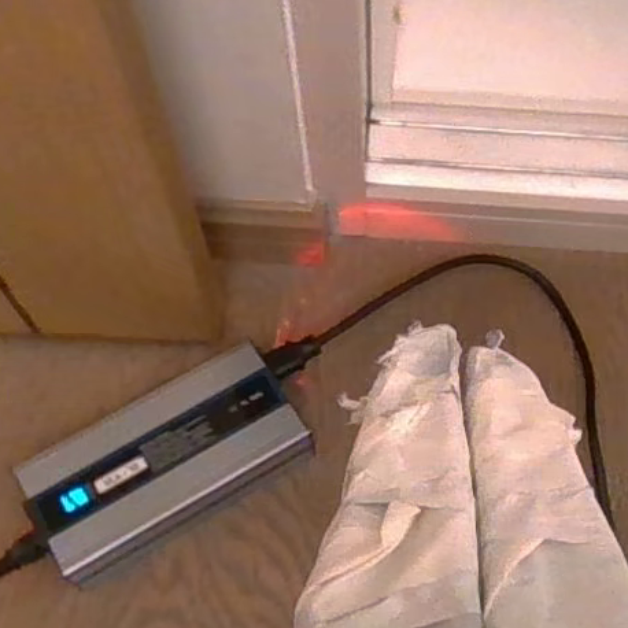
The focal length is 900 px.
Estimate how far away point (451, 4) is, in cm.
85.7
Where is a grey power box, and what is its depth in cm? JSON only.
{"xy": [210, 432], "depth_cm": 71.4}
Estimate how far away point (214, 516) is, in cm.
73.9
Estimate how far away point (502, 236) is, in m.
0.831
